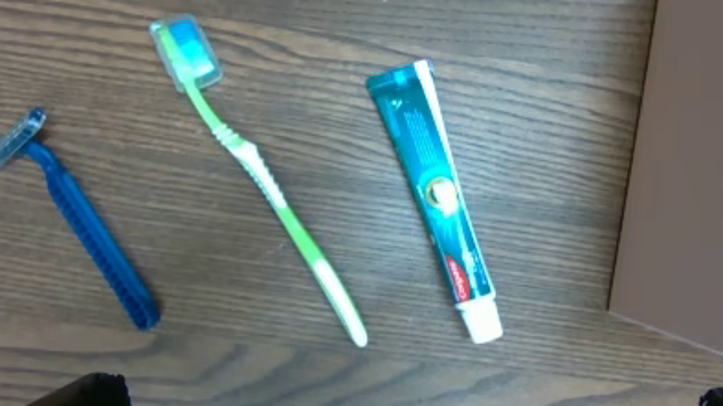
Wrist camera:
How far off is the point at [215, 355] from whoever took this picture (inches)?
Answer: 12.0 in
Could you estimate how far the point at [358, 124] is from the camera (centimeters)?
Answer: 31.0 cm
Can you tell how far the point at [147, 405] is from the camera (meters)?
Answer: 0.303 m
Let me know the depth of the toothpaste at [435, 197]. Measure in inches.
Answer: 11.5 in
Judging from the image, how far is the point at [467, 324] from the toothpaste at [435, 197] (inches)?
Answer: 2.5 in
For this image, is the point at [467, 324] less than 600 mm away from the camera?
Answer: yes
